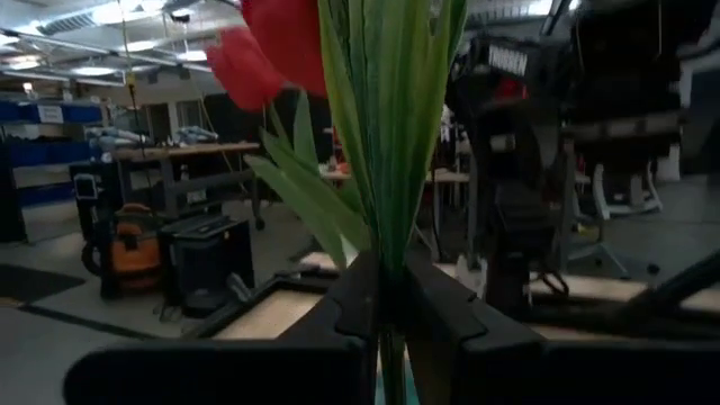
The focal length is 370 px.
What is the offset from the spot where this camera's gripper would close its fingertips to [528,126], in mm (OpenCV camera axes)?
(99, -71, 129)

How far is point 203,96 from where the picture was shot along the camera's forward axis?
194.75 inches

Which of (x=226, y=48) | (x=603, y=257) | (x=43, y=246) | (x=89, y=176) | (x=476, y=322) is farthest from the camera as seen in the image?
(x=43, y=246)

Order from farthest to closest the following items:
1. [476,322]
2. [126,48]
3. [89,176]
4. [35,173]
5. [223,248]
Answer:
[126,48] → [35,173] → [89,176] → [223,248] → [476,322]

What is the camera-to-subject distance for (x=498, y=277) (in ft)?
1.587

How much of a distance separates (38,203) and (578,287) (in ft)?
17.783

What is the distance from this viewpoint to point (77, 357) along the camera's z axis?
6.080 feet

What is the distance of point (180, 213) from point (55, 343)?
141.5 cm

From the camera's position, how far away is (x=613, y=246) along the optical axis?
9.457 ft

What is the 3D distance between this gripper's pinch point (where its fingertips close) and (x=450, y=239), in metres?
3.035

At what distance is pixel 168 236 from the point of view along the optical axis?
2243 mm

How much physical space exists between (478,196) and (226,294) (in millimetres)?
2124

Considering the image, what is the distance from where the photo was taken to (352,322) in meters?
0.064

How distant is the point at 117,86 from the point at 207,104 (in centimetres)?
118.6

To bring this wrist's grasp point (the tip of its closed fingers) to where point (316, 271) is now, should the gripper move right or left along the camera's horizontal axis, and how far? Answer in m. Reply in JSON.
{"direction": "left", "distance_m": 0.091}

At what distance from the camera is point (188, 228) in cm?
231.2

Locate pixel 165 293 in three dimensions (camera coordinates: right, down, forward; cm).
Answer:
(-129.7, 57.8, 238.8)

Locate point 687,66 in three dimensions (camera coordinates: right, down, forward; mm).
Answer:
(184, -78, 203)

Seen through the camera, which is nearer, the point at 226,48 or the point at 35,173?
the point at 226,48

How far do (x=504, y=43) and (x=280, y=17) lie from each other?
0.410m

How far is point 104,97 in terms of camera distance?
4726 millimetres

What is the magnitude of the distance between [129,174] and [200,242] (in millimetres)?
1708

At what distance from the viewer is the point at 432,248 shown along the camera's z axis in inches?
117.20

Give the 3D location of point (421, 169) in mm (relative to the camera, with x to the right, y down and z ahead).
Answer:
(15, -9, 91)

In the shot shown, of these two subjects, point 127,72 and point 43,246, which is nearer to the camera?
point 43,246

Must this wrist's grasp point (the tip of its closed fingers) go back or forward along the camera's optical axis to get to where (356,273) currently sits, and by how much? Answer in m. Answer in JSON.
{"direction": "back", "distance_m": 0.023}

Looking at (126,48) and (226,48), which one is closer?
(226,48)
